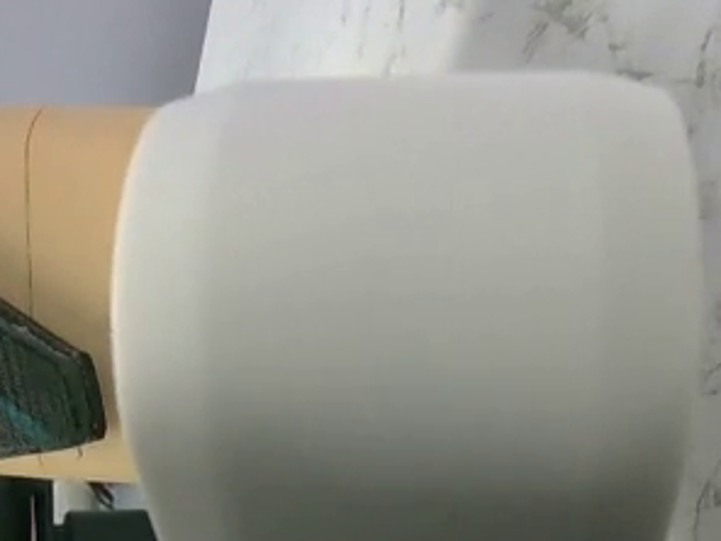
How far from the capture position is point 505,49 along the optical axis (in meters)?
0.224

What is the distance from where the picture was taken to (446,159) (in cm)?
5.4

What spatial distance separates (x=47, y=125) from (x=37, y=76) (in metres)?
0.500

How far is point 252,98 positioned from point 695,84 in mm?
122

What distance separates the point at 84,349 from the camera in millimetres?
140

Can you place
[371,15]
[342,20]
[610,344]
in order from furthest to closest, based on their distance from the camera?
1. [342,20]
2. [371,15]
3. [610,344]

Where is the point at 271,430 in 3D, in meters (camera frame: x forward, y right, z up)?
(0.053, -0.005, -0.009)

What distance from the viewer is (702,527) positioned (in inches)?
5.81

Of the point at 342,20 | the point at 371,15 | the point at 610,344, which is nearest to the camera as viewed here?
the point at 610,344

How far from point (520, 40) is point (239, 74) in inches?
10.54

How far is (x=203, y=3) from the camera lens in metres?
0.605

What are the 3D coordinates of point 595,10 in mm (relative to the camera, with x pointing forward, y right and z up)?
(191, 47, 51)

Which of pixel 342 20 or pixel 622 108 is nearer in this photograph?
pixel 622 108

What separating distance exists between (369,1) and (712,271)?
19.0 centimetres

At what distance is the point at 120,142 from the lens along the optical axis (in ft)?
0.463

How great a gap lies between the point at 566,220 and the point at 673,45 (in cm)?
12.8

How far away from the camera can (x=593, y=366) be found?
52 millimetres

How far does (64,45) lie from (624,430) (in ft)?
1.966

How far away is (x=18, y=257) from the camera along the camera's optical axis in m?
0.141

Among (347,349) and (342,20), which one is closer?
(347,349)

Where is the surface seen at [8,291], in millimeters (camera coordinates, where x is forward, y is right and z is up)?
(141, -50, -3)

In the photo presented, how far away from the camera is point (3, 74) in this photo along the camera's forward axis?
1.987 feet
